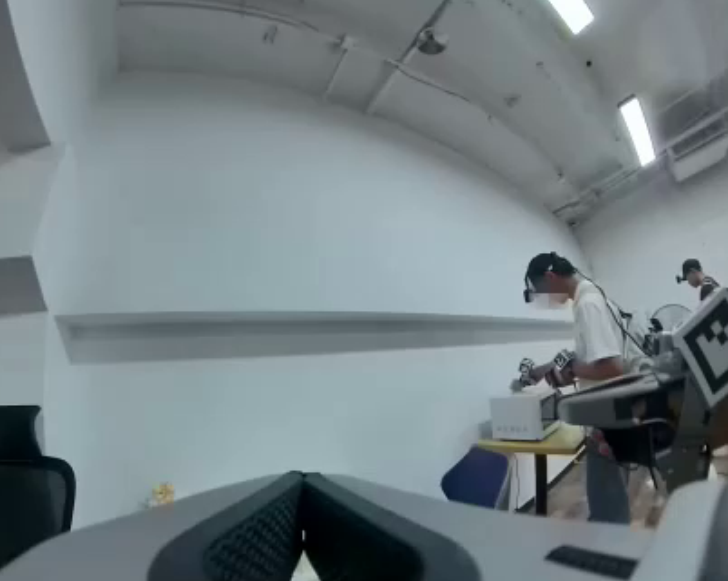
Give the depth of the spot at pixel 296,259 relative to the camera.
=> Around 112 centimetres
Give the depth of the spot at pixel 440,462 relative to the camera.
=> Around 133 centimetres
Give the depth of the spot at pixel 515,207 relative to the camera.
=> Around 279 centimetres
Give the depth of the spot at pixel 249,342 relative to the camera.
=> Around 103 centimetres
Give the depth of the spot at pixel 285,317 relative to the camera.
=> Around 109 centimetres
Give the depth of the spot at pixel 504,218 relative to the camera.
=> Around 249 centimetres
